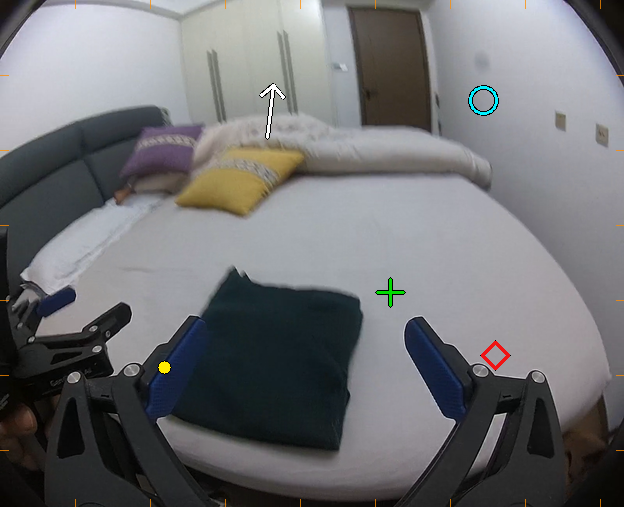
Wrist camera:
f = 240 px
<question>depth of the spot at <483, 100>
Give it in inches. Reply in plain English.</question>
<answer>47.3 inches.</answer>
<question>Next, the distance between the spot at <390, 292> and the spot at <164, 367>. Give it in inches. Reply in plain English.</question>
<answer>Straight line: 18.1 inches.</answer>
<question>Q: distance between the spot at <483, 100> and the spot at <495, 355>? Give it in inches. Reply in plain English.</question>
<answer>Straight line: 74.5 inches.</answer>
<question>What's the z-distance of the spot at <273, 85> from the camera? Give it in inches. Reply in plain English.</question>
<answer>That's 78.4 inches.</answer>
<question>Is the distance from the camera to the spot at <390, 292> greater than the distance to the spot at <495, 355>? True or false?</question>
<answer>true</answer>
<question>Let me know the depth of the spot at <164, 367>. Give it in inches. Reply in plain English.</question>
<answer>It's 2.9 inches away.</answer>
